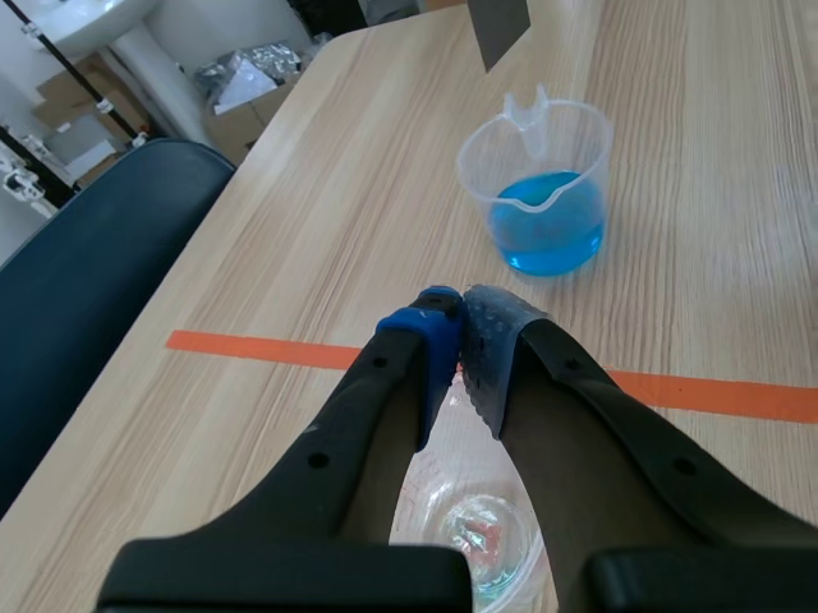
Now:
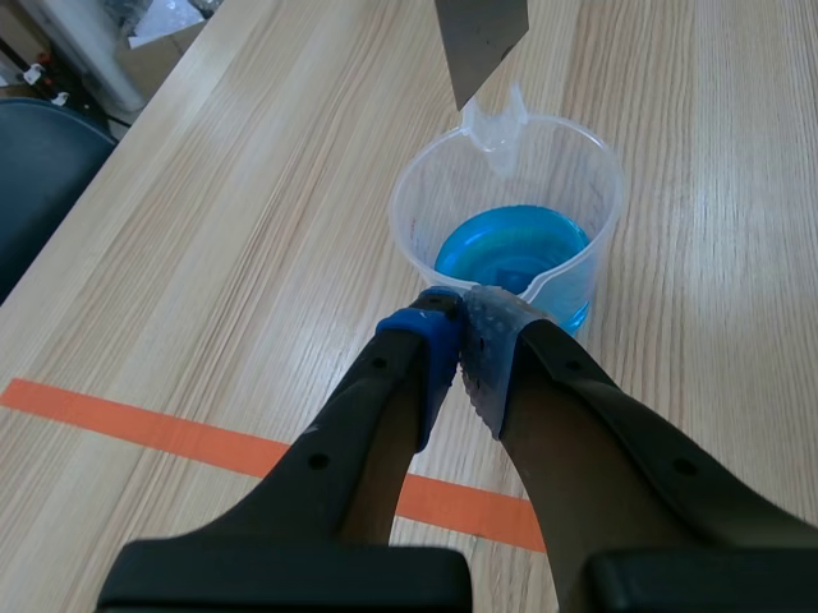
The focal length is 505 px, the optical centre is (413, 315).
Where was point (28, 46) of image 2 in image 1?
[134, 119]
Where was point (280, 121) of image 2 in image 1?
[363, 141]
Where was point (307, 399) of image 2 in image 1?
hidden
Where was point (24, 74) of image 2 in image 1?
[133, 141]
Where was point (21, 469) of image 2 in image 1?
[186, 386]
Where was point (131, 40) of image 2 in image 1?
[216, 108]
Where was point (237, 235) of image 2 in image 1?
[335, 221]
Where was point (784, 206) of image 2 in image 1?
[753, 162]
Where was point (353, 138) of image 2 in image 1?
[421, 147]
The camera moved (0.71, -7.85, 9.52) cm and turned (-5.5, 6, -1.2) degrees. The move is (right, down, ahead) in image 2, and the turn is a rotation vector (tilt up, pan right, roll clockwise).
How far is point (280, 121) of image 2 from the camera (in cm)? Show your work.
Same point in image 1: (363, 141)
Lens distortion: small
Corrected for the turn = (363, 141) rotated by (5.5, -6, 1.2) degrees = (310, 80)
Parallax in y = 80 - 121 = -41 px
Pixels from centre = 80 - 315 = -235 px
Depth = (focal length * move down - pixels from centre * move ahead) / parallax = (505 * (-7.85) - (-235) * 9.52) / (-41) = (-3964.25 - (-2237.2)) / (-41) = -1727.05 / (-41) = 42.1 cm
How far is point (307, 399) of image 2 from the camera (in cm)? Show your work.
Same point in image 1: hidden, so can't triangulate
Estimated depth ≈ 27.7 cm
